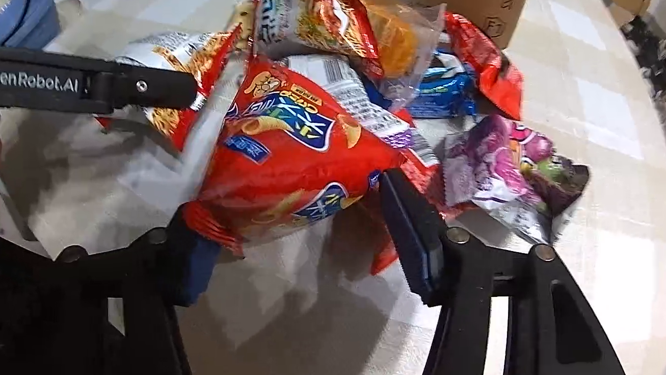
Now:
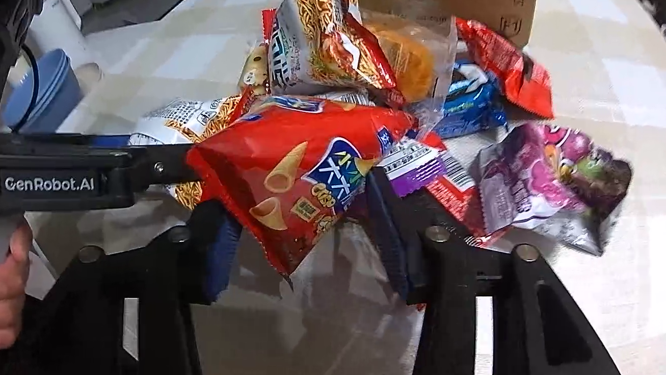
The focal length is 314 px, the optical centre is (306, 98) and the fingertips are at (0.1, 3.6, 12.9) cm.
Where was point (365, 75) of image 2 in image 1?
[350, 42]
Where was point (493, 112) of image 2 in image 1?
[464, 101]
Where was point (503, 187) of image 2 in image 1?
[467, 167]
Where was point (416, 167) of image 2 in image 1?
[386, 135]
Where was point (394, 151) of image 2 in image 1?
[368, 117]
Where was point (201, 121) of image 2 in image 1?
[188, 51]
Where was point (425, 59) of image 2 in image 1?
[409, 38]
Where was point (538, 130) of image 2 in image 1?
[505, 123]
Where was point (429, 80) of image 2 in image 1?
[409, 59]
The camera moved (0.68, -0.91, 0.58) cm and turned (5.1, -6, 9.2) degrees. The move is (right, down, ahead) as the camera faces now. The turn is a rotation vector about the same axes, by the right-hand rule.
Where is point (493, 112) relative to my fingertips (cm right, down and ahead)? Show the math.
In image 1: (464, 101)
Lens distortion: too large to triangulate
Depth by eye ≈ 17.2 cm
Right of the camera ≈ 11.7 cm
Down from the camera ≈ 0.9 cm
From the fingertips = (right, down, depth) − fingertips = (11.7, 0.9, 17.2) − (0.1, 3.6, 12.9) = (11.6, -2.7, 4.3) cm
Between the fingers? no
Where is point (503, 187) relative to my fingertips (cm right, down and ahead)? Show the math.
In image 1: (467, 167)
Lens distortion: too large to triangulate
Depth by eye ≈ 11.5 cm
Right of the camera ≈ 8.7 cm
Down from the camera ≈ 4.0 cm
From the fingertips = (right, down, depth) − fingertips = (8.7, 4.0, 11.5) − (0.1, 3.6, 12.9) = (8.6, 0.4, -1.4) cm
Between the fingers? no
